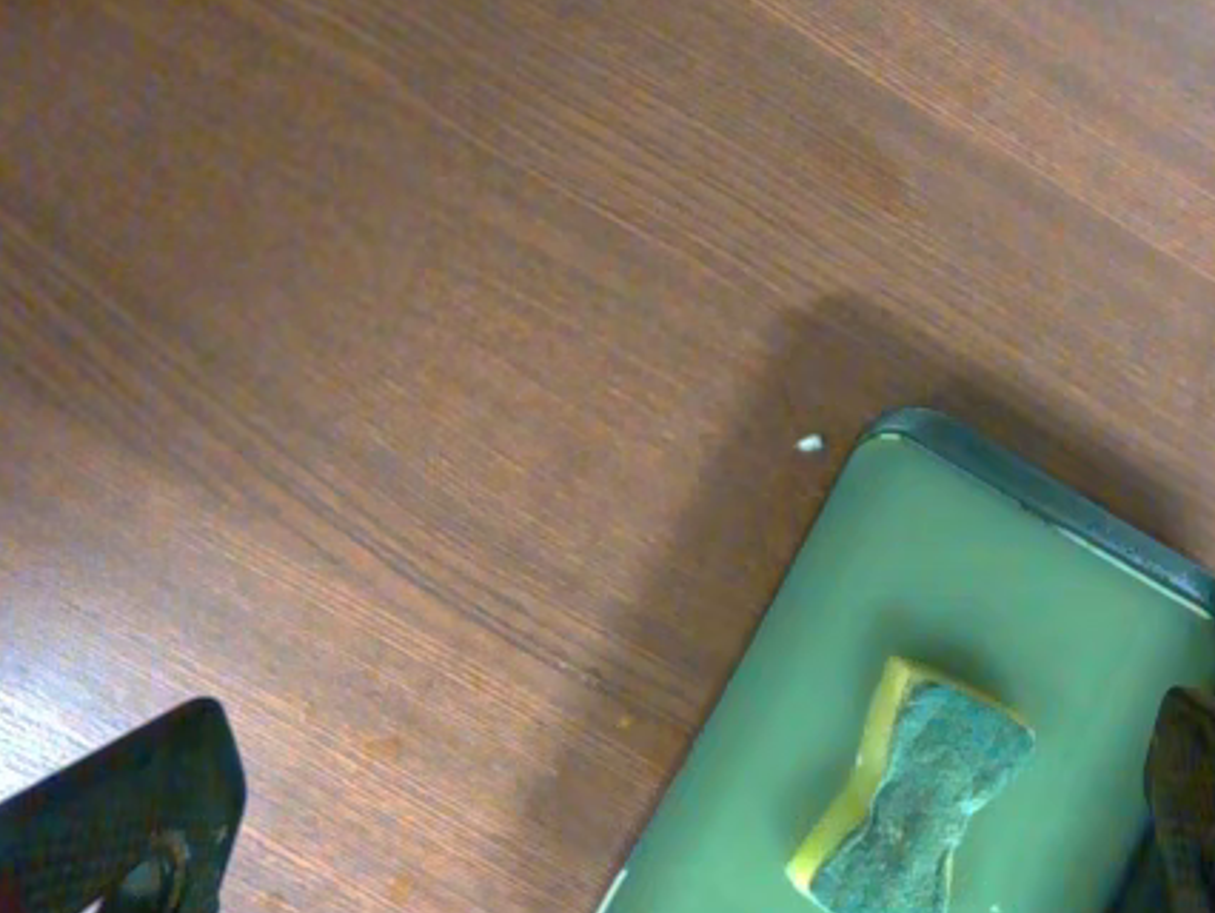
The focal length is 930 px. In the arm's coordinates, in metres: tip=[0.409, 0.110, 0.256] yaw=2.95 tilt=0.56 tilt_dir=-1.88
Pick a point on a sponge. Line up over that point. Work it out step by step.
Sponge: at (942, 754)
Spot straight below the gripper: (649, 576)
Gap right in the image ≈ 0.108 m
Gap up in the image ≈ -0.064 m
Image right, in the arm's axes = (cos(yaw), sin(yaw)) = (cos(2.95), sin(2.95)) = (-0.982, 0.190)
Image up, in the arm's axes = (-sin(yaw), cos(yaw)) = (-0.190, -0.982)
Move = gap right × image right + gap up × image up = 0.108 × (-0.982, 0.190) + (-0.064) × (-0.190, -0.982) = (-0.094, 0.083) m
Goal = tip + move = (0.409, 0.110) + (-0.094, 0.083) = (0.315, 0.193) m
Distance to move = √((-0.094)² + 0.083²) = 0.125 m
Lined up before the move (within 0.02 m)? 0.125 ≥ 0.02, so no
